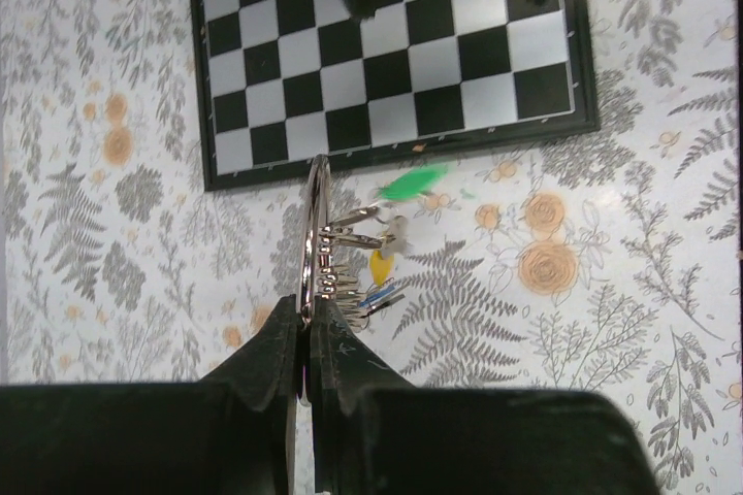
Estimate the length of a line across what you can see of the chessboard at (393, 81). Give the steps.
Physical span ≈ 31.6 cm
Edge pixels: (198, 95), (592, 67)
Apparent span = √((592 − 198)² + (95 − 67)²) = 395 px
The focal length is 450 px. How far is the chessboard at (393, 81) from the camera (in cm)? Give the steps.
Depth = focal length × physical span / apparent span = 450 × 31.6 / 395 = 36.0 cm
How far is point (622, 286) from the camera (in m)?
0.310
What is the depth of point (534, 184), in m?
0.330
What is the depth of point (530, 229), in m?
0.331
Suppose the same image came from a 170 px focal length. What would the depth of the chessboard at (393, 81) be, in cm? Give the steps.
Depth = focal length × physical span / apparent span = 170 × 31.6 / 395 = 13.6 cm
